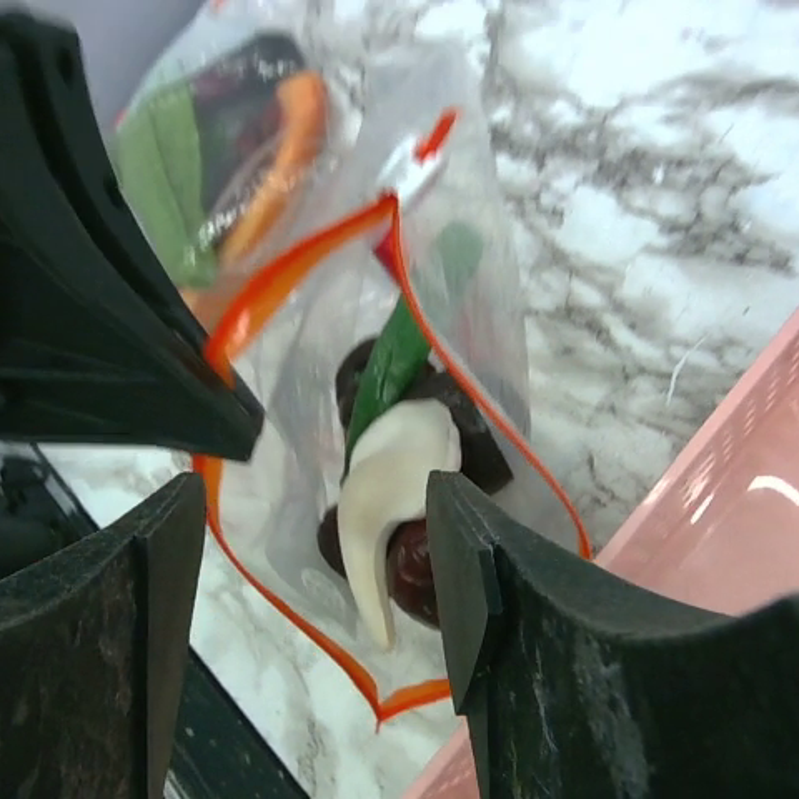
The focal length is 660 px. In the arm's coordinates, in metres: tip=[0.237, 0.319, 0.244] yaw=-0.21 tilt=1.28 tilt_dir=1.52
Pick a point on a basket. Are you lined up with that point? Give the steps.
Basket: at (759, 515)
Where the gripper would land, going straight down: (529, 571)
Gap right in the picture: about 0.109 m
Gap up in the picture: about 0.018 m
Picture right, in the arm's axes = (cos(yaw), sin(yaw)) = (cos(-0.21), sin(-0.21)) = (0.978, -0.208)
Picture up, in the arm's axes = (-sin(yaw), cos(yaw)) = (0.208, 0.978)
Move = gap right * picture right + gap up * picture up = 0.109 * (0.978, -0.208) + 0.018 * (0.208, 0.978) = (0.110, -0.005) m
Target = tip + move = (0.237, 0.319) + (0.110, -0.005) = (0.347, 0.314) m
Distance to move = sqrt(0.110^2 + (-0.005)^2) = 0.110 m
Lined up (within 0.02 m)? 0.110 >= 0.02, so no
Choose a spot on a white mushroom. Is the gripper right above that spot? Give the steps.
White mushroom: at (415, 441)
Where the gripper would land, going straight down: (529, 571)
Gap right in the picture: about -0.016 m
Gap up in the picture: about 0.042 m
Picture right, in the arm's axes = (cos(yaw), sin(yaw)) = (cos(-0.21), sin(-0.21)) = (0.978, -0.208)
Picture up, in the arm's axes = (-sin(yaw), cos(yaw)) = (0.208, 0.978)
Move = gap right * picture right + gap up * picture up = -0.016 * (0.978, -0.208) + 0.042 * (0.208, 0.978) = (-0.007, 0.044) m
Target = tip + move = (0.237, 0.319) + (-0.007, 0.044) = (0.230, 0.363) m
Distance to move = sqrt((-0.007)^2 + 0.044^2) = 0.045 m
Lined up (within 0.02 m)? 0.045 >= 0.02, so no
